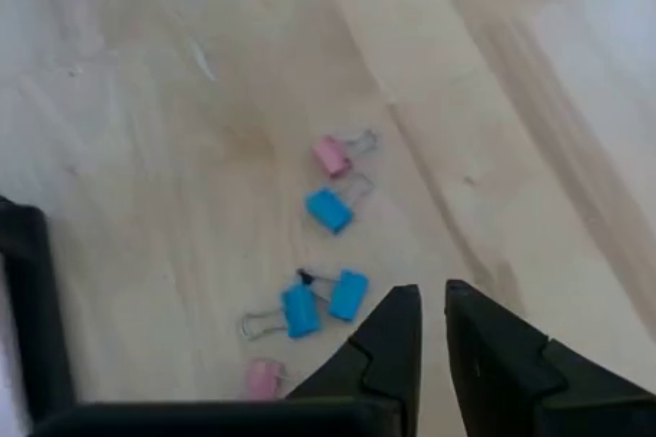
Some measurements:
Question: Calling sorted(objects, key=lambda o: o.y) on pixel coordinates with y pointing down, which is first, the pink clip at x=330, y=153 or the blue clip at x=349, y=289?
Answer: the pink clip

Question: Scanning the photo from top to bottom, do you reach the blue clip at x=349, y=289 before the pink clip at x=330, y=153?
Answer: no

